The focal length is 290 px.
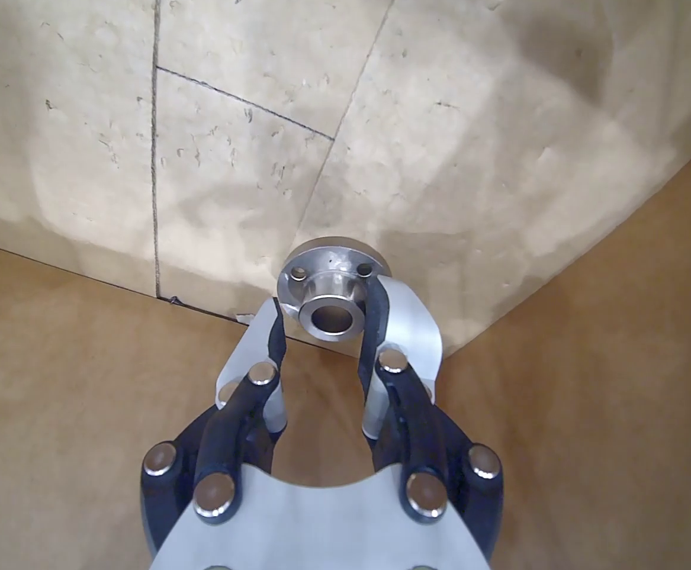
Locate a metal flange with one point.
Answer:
(331,263)

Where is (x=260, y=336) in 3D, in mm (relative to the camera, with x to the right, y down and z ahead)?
(-31, 20, 103)

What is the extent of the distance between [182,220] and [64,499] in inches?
4.87

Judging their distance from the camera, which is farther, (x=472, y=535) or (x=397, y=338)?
(x=397, y=338)

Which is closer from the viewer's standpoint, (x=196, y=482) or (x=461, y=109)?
(x=196, y=482)

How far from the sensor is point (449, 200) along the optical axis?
0.410ft

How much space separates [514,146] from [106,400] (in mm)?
209

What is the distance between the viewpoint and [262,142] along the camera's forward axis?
0.112 m

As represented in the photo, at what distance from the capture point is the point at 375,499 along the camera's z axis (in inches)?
2.48

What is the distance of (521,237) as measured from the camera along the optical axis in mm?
132

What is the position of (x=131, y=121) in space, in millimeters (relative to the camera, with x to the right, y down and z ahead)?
(-83, -63, 106)

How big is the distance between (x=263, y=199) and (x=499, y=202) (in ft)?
0.336

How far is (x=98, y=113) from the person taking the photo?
10.3 centimetres

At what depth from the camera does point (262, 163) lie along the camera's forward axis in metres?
0.117

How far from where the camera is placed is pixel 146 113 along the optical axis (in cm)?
10.4

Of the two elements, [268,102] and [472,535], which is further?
[268,102]

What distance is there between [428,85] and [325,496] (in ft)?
0.412

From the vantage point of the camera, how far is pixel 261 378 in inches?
3.25
